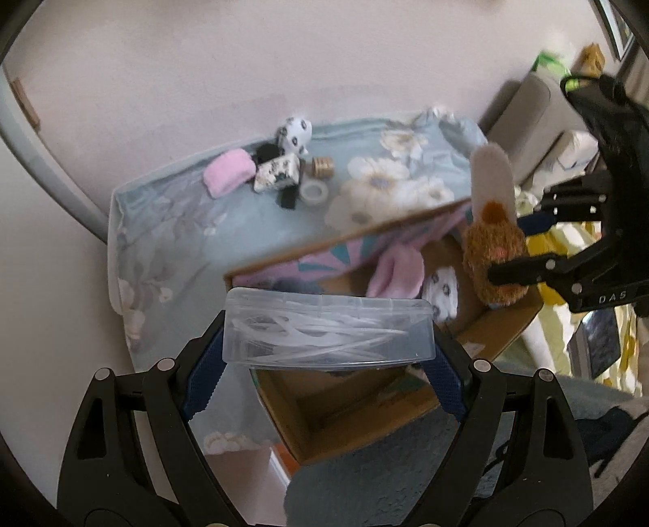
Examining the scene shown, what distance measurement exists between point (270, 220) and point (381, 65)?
0.964 feet

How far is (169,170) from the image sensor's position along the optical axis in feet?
0.997

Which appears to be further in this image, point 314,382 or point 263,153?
point 263,153

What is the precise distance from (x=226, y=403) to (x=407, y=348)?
9.84 inches

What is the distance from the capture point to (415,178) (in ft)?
1.271

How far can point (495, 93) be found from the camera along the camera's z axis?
1.321 ft

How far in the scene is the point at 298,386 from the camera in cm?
26.0

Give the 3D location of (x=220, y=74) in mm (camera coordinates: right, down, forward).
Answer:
(-121, -222, 215)

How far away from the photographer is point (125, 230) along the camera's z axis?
296 millimetres

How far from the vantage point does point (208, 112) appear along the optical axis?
0.256m

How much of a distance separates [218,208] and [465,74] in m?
0.528

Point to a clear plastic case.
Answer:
(327, 327)

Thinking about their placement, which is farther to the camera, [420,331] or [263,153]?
[263,153]

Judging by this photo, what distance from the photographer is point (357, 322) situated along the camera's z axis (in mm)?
94

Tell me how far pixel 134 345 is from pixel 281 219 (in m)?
0.273

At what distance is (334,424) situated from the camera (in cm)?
23.1

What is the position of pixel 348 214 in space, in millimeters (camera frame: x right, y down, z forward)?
(37, -67, 346)

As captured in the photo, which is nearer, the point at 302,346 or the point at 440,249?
the point at 302,346
